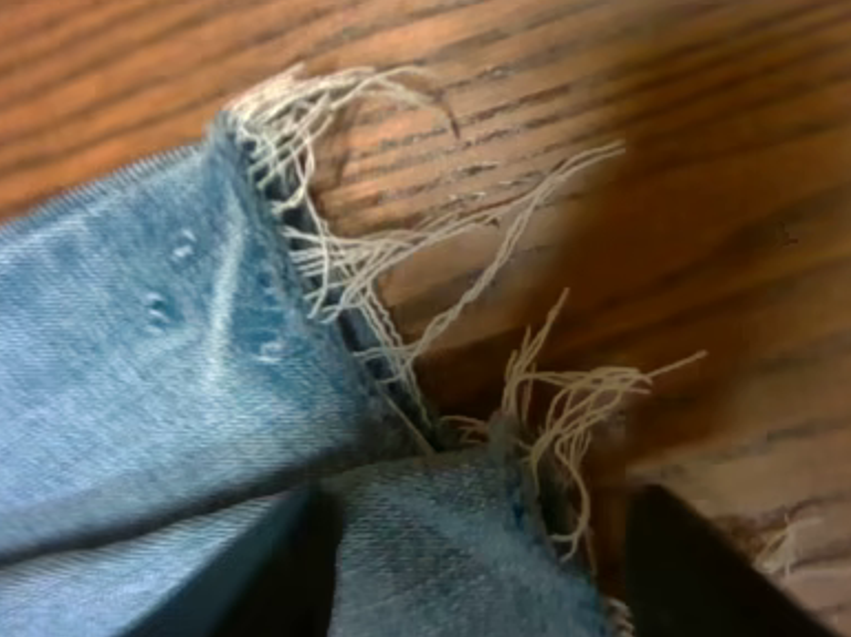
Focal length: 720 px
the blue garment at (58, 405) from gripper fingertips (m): 0.077
